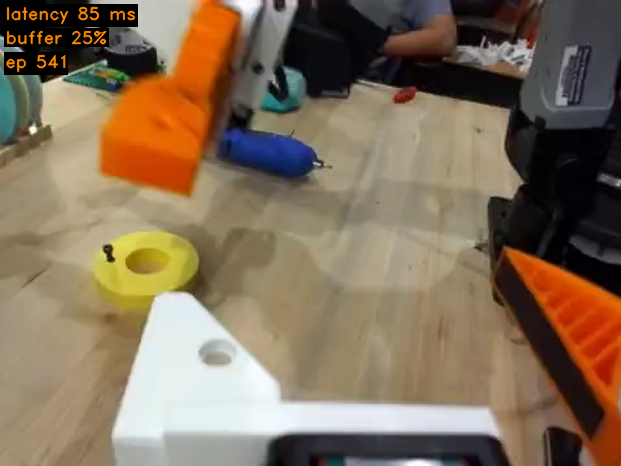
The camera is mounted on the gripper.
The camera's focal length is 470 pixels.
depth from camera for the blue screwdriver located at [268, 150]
~0.570 meters
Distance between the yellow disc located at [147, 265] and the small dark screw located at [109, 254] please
~0.038 meters
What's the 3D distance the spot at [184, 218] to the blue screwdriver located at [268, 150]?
~0.143 meters
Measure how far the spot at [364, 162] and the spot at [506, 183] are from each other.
~0.193 meters
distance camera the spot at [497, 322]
~0.425 meters
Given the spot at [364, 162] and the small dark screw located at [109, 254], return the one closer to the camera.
the small dark screw located at [109, 254]
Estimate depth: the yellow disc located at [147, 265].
~0.416 meters
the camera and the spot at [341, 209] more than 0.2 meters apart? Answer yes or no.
yes
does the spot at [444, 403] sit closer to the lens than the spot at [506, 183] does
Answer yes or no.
yes
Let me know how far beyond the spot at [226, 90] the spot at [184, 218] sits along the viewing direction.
~0.174 meters
